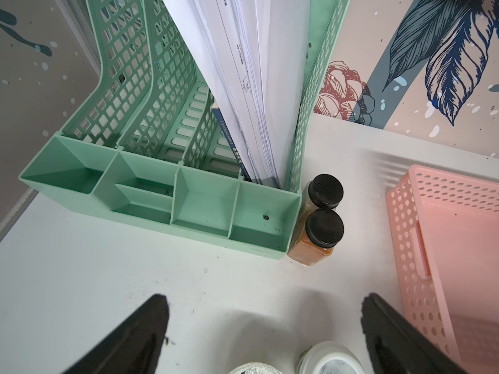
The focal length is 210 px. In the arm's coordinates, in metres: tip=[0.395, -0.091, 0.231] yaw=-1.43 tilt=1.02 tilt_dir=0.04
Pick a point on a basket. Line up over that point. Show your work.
Basket: at (137, 164)
Spot straight below the gripper: (239, 311)
Error right in the image ≈ -0.154 m
Error up in the image ≈ 0.162 m
Image right, in the arm's axes = (cos(yaw), sin(yaw)) = (cos(-1.43), sin(-1.43)) = (0.140, -0.990)
Image up, in the arm's axes = (-sin(yaw), cos(yaw)) = (0.990, 0.140)
Move = error right * image right + error up * image up = -0.154 * (0.140, -0.990) + 0.162 * (0.990, 0.140) = (0.139, 0.175) m
New position = tip + move = (0.395, -0.091) + (0.139, 0.175) = (0.534, 0.084) m
Length of the move = sqrt(0.139^2 + 0.175^2) = 0.223 m
Lined up already (within 0.02 m)? 0.223 >= 0.02, so no
